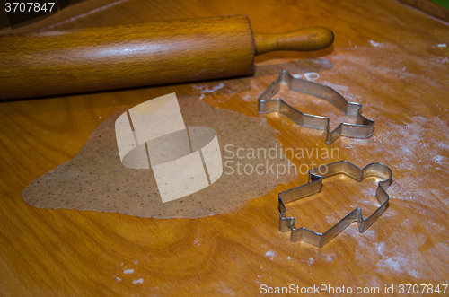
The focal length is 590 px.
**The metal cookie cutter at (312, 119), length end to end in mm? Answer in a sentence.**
Measured along its longest side, the metal cookie cutter at (312, 119) is about 94 millimetres.

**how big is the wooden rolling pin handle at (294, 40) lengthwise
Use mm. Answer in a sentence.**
The physical length of the wooden rolling pin handle at (294, 40) comes to roughly 68 millimetres.

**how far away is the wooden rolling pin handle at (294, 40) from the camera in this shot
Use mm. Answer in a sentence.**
The depth of the wooden rolling pin handle at (294, 40) is 502 millimetres.

